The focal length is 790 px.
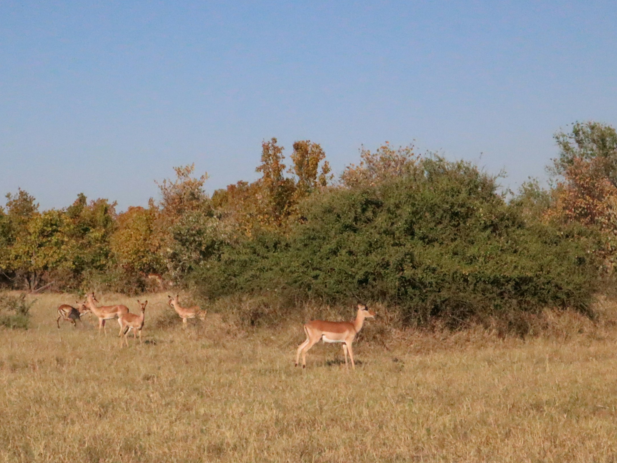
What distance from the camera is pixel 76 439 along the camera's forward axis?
31.0ft

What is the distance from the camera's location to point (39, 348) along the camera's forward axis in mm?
17817

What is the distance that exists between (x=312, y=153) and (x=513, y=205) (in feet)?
57.8

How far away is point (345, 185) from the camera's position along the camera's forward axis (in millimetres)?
37439

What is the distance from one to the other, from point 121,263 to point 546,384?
107ft

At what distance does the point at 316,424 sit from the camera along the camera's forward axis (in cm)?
1068

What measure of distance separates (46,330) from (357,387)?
12.3 m

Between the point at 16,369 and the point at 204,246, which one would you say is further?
the point at 204,246

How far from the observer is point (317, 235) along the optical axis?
21.5 meters

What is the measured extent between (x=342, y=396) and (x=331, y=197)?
33.6ft

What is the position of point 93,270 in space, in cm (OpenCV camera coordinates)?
(-1156, 210, 4197)

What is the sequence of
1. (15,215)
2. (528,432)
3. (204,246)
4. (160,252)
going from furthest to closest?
(15,215)
(160,252)
(204,246)
(528,432)

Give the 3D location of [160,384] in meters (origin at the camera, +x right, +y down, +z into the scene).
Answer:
(-2.54, 2.62, 13.55)

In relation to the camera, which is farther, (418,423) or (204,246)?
(204,246)

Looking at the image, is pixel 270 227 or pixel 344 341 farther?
pixel 270 227

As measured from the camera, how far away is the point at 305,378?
14.4 metres

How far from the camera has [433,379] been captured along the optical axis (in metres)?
14.0

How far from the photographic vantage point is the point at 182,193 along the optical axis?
131 ft

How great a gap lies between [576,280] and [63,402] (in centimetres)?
1378

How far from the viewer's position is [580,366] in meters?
15.3

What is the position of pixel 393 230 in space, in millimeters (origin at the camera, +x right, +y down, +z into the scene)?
(2169, -39, 20708)

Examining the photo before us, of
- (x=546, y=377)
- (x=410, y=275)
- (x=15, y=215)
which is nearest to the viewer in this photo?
(x=546, y=377)

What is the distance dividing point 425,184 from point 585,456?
45.8 ft
